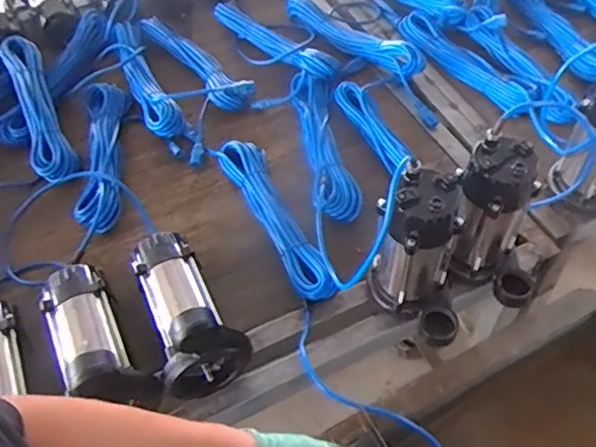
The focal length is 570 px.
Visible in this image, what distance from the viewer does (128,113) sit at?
1.10 metres

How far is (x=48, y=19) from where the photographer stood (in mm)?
1202

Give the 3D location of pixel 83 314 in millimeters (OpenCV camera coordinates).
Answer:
(-293, 125, 801)

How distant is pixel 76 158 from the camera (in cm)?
103.5

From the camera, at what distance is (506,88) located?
1.11m

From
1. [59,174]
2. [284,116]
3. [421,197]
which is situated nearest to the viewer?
[421,197]

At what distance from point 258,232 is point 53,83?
0.53 metres

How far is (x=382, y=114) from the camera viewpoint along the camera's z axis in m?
1.12

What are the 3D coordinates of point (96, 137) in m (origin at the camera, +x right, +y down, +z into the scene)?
(-0.369, -0.158, 1.074)

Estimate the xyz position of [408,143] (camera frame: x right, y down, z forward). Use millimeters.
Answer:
(217, -156, 1115)

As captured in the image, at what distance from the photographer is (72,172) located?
100.7 cm

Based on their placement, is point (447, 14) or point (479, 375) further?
point (447, 14)

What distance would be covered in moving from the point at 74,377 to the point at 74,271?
0.19 metres

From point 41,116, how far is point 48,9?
308 mm

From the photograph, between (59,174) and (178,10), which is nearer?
(59,174)

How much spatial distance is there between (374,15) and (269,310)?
78.9 cm

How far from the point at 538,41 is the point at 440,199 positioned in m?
0.72

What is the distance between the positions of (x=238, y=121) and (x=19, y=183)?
40.5 centimetres

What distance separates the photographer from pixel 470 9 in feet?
4.00

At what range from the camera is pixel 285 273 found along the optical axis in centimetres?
88.7

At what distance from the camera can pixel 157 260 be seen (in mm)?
844

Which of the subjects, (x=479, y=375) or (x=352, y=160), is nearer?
(x=479, y=375)

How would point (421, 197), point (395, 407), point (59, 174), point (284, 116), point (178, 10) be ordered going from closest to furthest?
point (421, 197), point (395, 407), point (59, 174), point (284, 116), point (178, 10)
